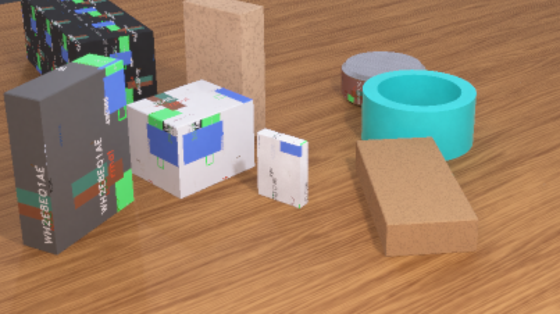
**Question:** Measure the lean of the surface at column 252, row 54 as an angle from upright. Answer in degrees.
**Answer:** ~0 deg

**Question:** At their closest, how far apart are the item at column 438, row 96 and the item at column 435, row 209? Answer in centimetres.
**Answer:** ~0.4 cm

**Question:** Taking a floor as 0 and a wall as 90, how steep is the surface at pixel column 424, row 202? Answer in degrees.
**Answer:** ~0 deg

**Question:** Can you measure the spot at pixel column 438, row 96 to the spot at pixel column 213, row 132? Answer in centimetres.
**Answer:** ~23.3 cm

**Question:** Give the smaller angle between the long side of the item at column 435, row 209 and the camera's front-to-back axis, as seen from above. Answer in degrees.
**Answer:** ~4 deg

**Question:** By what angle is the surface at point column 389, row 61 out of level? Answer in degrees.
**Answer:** ~0 deg

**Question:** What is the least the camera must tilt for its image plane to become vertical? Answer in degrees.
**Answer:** ~26 deg

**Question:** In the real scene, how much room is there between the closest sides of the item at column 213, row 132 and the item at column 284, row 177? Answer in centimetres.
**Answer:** ~3.7 cm

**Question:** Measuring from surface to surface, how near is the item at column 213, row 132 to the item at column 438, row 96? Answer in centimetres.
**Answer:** ~10.6 cm

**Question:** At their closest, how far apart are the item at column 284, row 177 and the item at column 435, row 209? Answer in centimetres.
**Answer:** ~4.7 cm

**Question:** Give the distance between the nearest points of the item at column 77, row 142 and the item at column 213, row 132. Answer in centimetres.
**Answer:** ~2.7 cm

